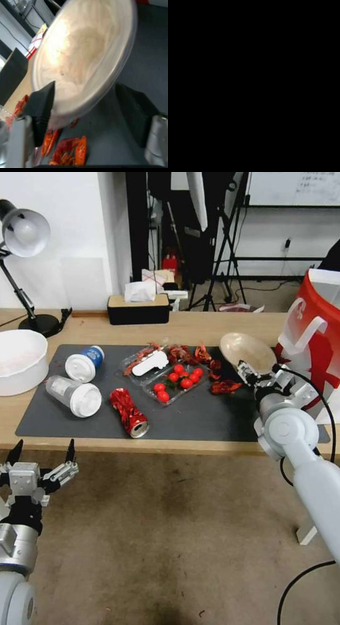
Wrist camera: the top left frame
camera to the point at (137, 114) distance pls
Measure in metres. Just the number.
0.093

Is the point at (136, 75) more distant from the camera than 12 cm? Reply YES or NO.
YES

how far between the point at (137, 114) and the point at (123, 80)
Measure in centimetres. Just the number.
7.1

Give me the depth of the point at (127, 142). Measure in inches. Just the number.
4.9

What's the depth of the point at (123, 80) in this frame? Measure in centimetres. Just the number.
16.0

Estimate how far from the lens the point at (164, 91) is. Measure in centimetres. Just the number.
12.3

